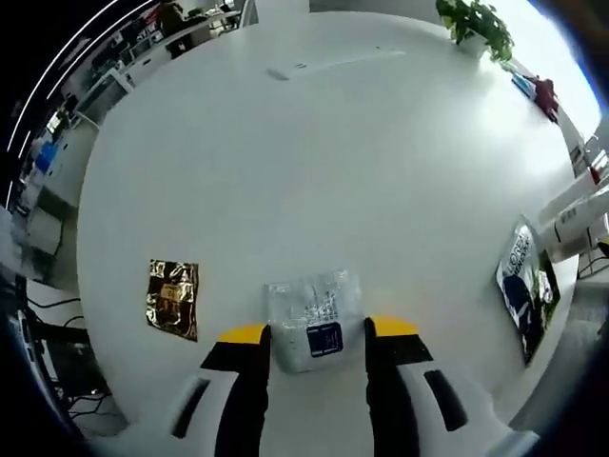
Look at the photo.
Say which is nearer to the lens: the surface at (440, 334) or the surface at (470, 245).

surface at (440, 334)

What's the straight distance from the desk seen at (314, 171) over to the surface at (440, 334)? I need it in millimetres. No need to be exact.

167

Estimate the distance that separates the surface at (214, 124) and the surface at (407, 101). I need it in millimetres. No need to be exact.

244

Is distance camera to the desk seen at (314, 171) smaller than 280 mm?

Yes

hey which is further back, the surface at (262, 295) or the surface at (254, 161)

surface at (254, 161)

